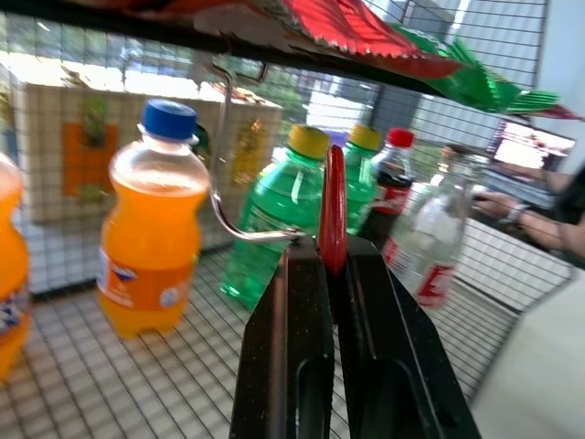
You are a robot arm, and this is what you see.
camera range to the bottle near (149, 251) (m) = 0.22
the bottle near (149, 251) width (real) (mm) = 53
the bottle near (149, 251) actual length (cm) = 15
